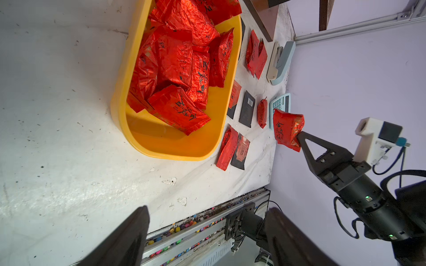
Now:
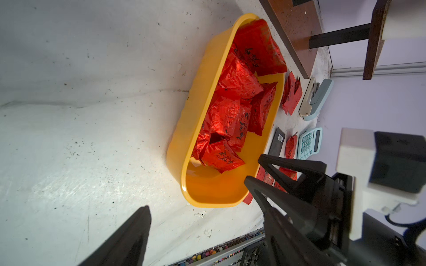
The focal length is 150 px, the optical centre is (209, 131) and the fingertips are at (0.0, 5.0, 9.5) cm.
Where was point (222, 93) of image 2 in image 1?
[170, 34]
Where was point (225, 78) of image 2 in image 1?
[170, 15]
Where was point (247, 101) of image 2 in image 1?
[204, 49]
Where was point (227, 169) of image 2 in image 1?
[194, 129]
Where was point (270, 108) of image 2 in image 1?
[229, 58]
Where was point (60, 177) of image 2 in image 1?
out of view
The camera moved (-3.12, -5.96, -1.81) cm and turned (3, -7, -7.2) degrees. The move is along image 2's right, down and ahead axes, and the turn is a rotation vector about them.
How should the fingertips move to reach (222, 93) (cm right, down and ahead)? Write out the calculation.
Match in image 1: (170, 34)
Lens distortion: small
Without the rotation = (170, 34) rotated by (-3, 7, 7.2) degrees = (201, 44)
Shift in y = 44 - 93 = -49 px
Pixels from centre = 44 - 131 = -87 px
Depth = (focal length * move down - pixels from centre * move ahead) / shift = (150 * (-5.96) - (-87) * (-1.81)) / (-49) = (-894 - 157.47) / (-49) = -1051.47 / (-49) = 21.5 cm
Right of the camera ≈ 1.9 cm
Down from the camera ≈ -5.0 cm
Offset = (right, down, depth) - fingertips = (1.9, -5.0, 21.5) - (0.0, 5.0, 9.5) = (1.9, -10.0, 12.0) cm
Would closing now pinch that exact spot? no
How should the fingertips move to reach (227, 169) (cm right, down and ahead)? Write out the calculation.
Match in image 1: (194, 129)
Lens distortion: small, but non-square pixels can throw off triangulation
Depth ≈ 29.1 cm
Right of the camera ≈ 3.6 cm
Down from the camera ≈ 6.9 cm
Offset = (right, down, depth) - fingertips = (3.6, 6.9, 29.1) - (0.0, 5.0, 9.5) = (3.6, 1.9, 19.6) cm
Would closing now pinch that exact spot? no
